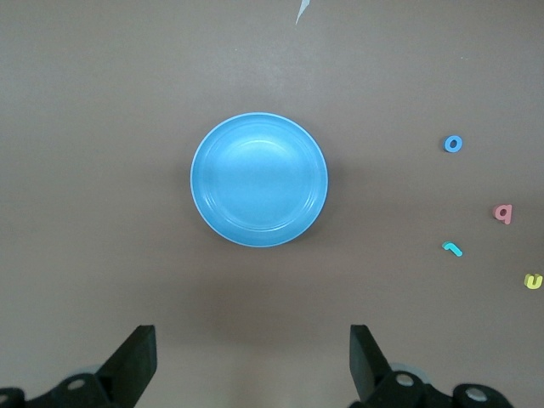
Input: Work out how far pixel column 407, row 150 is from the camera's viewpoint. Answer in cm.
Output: 48.6 centimeters
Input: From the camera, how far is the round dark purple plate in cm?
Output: I don't see the round dark purple plate anywhere in the frame.
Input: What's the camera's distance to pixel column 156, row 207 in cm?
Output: 51.0 centimeters
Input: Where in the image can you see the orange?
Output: I can't spot any orange.
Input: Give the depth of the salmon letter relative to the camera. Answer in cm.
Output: 51.0 centimeters
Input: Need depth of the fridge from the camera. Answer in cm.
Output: This image doesn't seem to have a fridge in it.
